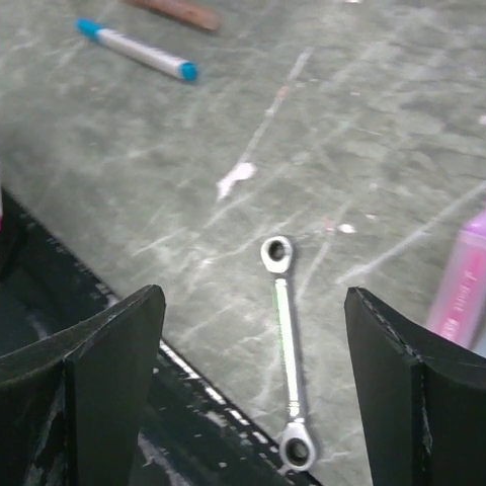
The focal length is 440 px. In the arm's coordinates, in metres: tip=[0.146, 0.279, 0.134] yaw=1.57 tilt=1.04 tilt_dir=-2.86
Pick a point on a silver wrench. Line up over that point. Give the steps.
Silver wrench: at (298, 455)
Spot straight below the gripper: (351, 291)
Gap right in the image ~ -0.034 m
Gap up in the image ~ -0.098 m
Image right, in the arm's axes = (cos(yaw), sin(yaw)) = (cos(1.57), sin(1.57)) = (0.001, 1.000)
Image up, in the arm's axes = (-sin(yaw), cos(yaw)) = (-1.000, 0.001)
Move = gap right * image right + gap up * image up = -0.034 * (0.001, 1.000) + (-0.098) * (-1.000, 0.001) = (0.098, -0.034) m
New position = tip + move = (0.146, 0.279) + (0.098, -0.034) = (0.244, 0.245) m
Distance to move = sqrt(0.098**2 + (-0.034)**2) = 0.104 m
Lined up to begin with (within 0.02 m)? 0.104 >= 0.02, so no
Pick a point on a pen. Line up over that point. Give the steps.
Pen: at (152, 56)
Spot straight below the gripper: (351, 291)
Gap right in the image ~ -0.138 m
Gap up in the image ~ 0.168 m
Image right, in the arm's axes = (cos(yaw), sin(yaw)) = (cos(1.57), sin(1.57)) = (0.001, 1.000)
Image up, in the arm's axes = (-sin(yaw), cos(yaw)) = (-1.000, 0.001)
Move = gap right * image right + gap up * image up = -0.138 * (0.001, 1.000) + 0.168 * (-1.000, 0.001) = (-0.168, -0.138) m
New position = tip + move = (0.146, 0.279) + (-0.168, -0.138) = (-0.022, 0.141) m
Distance to move = sqrt((-0.168)**2 + (-0.138)**2) = 0.217 m
Lined up to begin with (within 0.02 m)? 0.217 >= 0.02, so no
